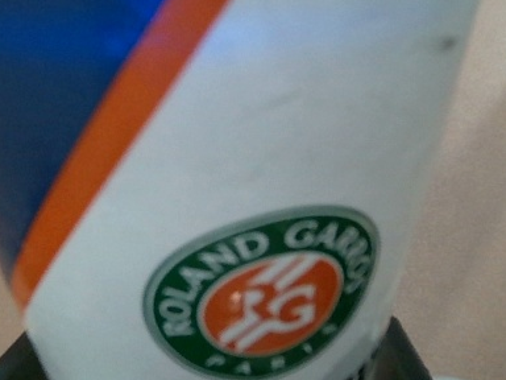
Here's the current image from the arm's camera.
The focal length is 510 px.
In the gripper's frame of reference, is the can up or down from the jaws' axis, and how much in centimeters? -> 8.5 up
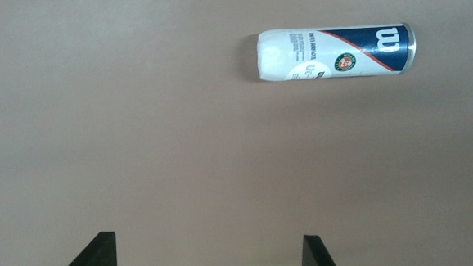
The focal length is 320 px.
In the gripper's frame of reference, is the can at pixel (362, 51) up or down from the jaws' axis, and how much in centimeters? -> 15.1 up
